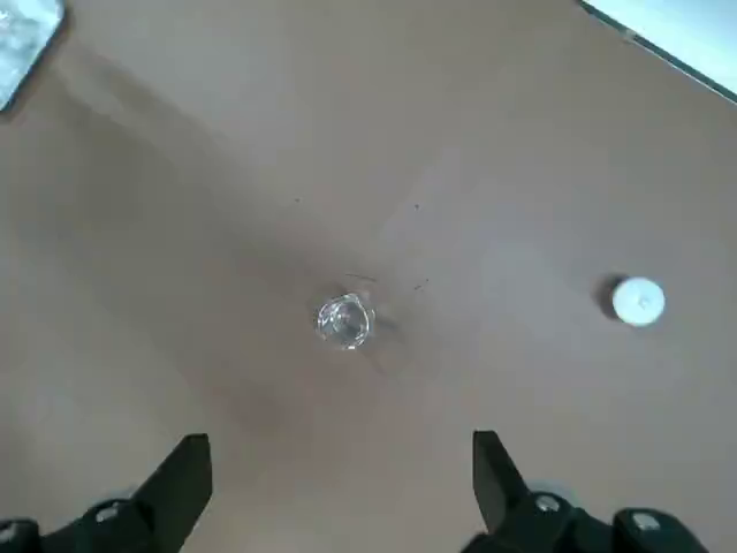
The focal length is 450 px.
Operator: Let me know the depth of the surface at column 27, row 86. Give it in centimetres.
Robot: ~65.2 centimetres
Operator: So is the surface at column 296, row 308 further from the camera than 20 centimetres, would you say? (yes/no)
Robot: yes
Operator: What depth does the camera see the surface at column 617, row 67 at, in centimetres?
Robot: ~51.8 centimetres
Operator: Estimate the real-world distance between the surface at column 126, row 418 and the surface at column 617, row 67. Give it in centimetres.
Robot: ~78.5 centimetres
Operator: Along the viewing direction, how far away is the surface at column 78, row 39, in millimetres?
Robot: ~637 millimetres
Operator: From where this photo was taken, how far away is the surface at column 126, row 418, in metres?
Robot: ~0.628 metres
